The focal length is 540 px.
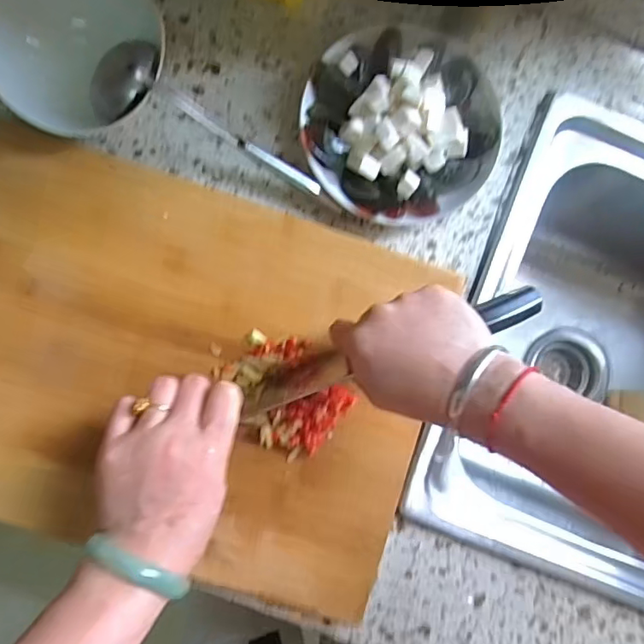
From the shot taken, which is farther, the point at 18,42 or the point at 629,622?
the point at 629,622

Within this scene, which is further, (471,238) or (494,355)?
(471,238)

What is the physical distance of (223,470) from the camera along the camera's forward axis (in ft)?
1.07

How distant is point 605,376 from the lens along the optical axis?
0.70 metres

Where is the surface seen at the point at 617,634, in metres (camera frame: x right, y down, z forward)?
(0.253, 0.267, 0.462)

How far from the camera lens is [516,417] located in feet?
0.96

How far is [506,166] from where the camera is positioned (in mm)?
480

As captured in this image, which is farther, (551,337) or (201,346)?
(551,337)

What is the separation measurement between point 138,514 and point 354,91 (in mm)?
349

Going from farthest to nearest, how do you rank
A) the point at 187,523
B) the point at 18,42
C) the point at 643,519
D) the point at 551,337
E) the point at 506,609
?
1. the point at 551,337
2. the point at 506,609
3. the point at 18,42
4. the point at 187,523
5. the point at 643,519

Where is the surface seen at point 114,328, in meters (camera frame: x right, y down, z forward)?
(-0.160, 0.005, 0.416)

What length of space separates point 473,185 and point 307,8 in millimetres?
216

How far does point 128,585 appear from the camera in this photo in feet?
1.00

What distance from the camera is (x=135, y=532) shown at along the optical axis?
30.8 cm

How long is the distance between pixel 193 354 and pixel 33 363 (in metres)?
0.12

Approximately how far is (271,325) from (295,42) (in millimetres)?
251

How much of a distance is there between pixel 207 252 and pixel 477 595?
1.188 ft

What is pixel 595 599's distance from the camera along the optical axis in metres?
0.46

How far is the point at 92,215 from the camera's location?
421 millimetres

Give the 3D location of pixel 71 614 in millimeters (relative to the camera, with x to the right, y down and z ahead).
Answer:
(-135, 157, 290)

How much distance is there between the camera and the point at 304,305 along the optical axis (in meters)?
0.44

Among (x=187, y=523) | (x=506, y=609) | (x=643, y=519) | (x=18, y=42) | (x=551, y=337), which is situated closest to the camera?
(x=643, y=519)

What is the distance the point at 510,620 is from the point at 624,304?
435 mm
